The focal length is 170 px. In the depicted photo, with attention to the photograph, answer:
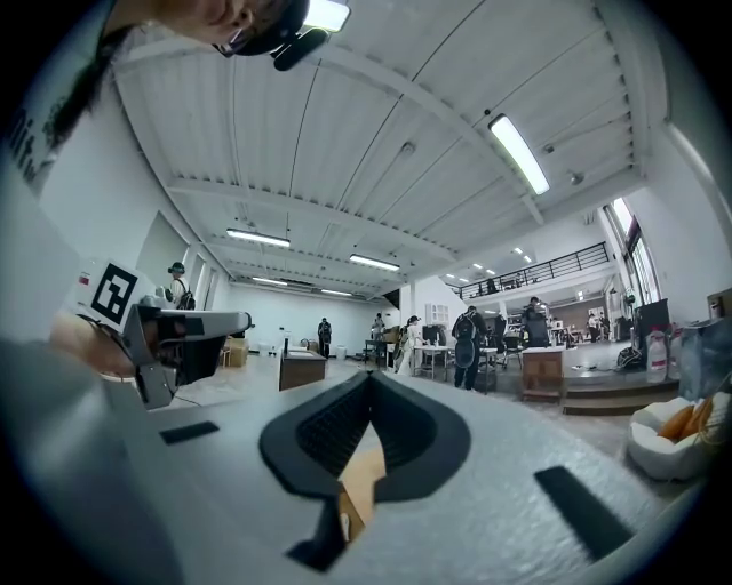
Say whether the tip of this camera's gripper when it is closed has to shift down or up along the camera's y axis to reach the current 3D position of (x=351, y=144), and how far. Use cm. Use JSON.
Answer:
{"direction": "up", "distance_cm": 153.5}

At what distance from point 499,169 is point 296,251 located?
4.088 m

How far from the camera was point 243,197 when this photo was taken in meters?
1.912

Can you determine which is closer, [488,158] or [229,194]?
[488,158]

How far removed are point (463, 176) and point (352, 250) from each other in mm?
2640

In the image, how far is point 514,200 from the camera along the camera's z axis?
1902 millimetres

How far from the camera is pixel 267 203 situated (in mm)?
2069

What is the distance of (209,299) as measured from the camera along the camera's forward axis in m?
4.057

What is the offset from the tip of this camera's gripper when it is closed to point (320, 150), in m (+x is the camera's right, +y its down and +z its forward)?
(-0.515, -1.531, 1.429)

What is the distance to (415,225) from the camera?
9.248ft

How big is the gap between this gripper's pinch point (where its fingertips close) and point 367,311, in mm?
6272

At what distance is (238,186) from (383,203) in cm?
214.5

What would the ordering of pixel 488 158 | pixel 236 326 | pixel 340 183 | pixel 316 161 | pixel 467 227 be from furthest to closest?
pixel 467 227 > pixel 340 183 > pixel 316 161 > pixel 488 158 > pixel 236 326

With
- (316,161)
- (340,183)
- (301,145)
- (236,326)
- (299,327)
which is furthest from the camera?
(299,327)

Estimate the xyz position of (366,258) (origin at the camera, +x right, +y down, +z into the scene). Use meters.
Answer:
(-0.048, -0.569, 3.530)

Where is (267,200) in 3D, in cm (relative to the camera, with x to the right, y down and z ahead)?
(-143.4, -120.6, 205.6)

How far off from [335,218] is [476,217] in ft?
7.462

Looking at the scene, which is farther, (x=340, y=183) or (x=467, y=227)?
(x=467, y=227)

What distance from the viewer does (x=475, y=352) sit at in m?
2.490

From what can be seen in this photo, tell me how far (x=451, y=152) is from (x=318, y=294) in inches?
212.42

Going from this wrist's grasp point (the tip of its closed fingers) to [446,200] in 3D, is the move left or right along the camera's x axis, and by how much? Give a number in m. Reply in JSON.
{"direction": "right", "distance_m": 1.117}

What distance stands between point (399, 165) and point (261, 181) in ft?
5.946

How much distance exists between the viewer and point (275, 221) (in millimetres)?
2741

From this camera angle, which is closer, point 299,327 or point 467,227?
point 467,227

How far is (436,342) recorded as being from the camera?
12.618 feet

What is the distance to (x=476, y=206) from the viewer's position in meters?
2.191

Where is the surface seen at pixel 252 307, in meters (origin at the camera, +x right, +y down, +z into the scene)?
(-3.846, 0.727, 4.981)
